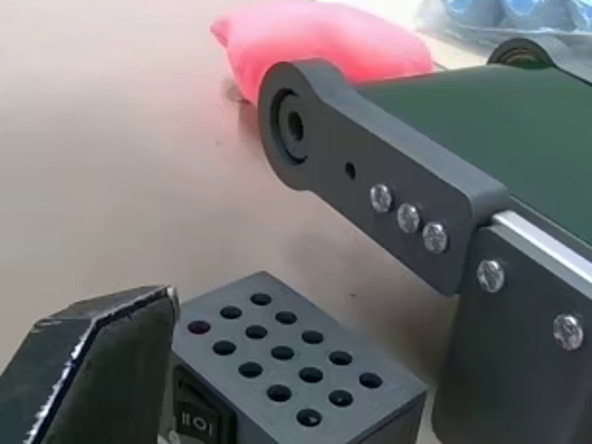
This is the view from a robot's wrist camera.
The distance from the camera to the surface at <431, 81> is 261mm.
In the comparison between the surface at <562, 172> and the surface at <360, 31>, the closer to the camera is the surface at <562, 172>.
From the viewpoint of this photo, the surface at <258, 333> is 194mm away.
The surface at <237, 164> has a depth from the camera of 336mm.
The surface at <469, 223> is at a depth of 183mm.
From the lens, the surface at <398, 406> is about 172mm away.
